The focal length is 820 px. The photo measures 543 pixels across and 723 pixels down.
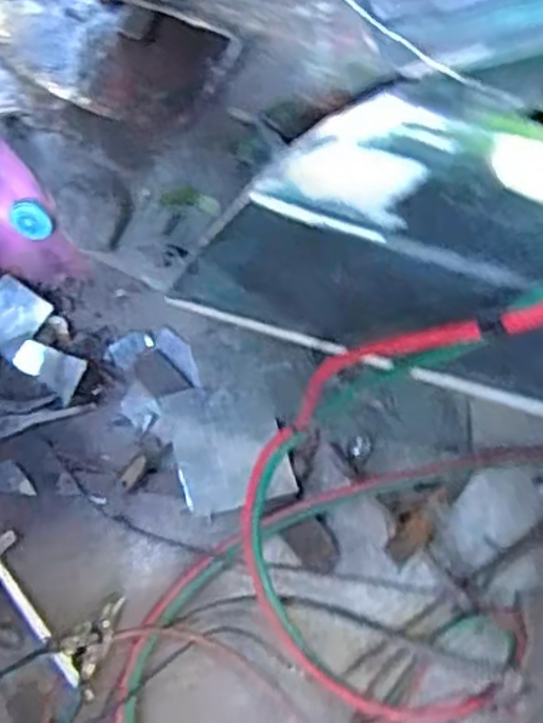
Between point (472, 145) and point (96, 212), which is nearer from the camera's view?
point (472, 145)

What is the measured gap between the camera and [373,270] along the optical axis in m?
0.745

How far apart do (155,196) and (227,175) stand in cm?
11.5

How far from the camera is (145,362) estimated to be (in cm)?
159.6

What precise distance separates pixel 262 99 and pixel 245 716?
3.778 feet

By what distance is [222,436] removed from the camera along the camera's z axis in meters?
1.596

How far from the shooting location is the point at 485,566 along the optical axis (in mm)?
1661

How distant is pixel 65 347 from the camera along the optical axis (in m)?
1.567

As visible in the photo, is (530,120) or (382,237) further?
(382,237)

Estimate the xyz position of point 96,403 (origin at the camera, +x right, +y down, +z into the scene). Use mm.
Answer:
(-327, 74, 1552)

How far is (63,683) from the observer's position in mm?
1431

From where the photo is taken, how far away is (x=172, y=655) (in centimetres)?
148.2

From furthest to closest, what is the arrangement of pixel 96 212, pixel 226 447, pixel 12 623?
pixel 226 447 → pixel 12 623 → pixel 96 212

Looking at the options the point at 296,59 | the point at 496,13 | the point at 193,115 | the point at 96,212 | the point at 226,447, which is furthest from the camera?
the point at 226,447

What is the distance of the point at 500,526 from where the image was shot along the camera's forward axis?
1.685 m

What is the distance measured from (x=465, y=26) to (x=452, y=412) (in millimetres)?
1115

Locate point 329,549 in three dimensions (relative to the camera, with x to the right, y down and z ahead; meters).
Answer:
(0.090, 0.315, 1.608)

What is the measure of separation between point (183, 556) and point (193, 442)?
0.628 feet

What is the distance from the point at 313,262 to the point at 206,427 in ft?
2.898

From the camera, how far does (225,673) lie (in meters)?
1.499

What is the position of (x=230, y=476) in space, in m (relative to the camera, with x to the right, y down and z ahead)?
(-0.081, 0.195, 1.576)

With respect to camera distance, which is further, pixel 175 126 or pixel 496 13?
pixel 175 126

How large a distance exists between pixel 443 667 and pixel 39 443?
759 mm
